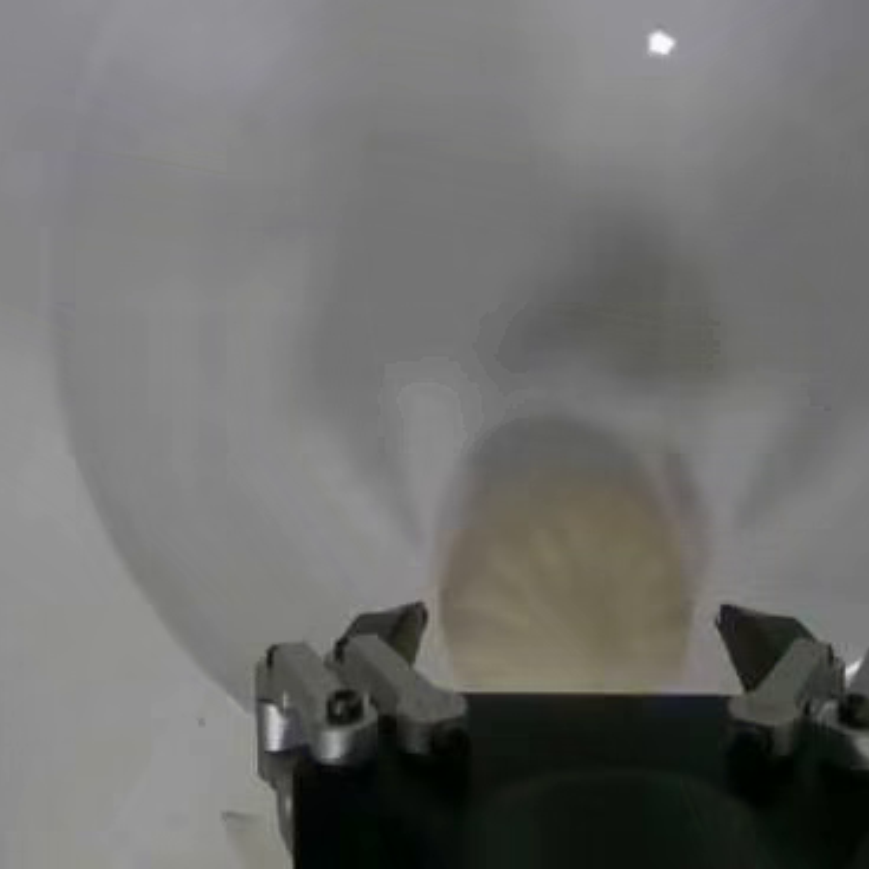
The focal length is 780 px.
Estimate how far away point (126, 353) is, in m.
0.24
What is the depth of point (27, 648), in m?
0.25
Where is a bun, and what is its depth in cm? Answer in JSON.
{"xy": [565, 579], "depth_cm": 25.6}
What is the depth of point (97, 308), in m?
0.23
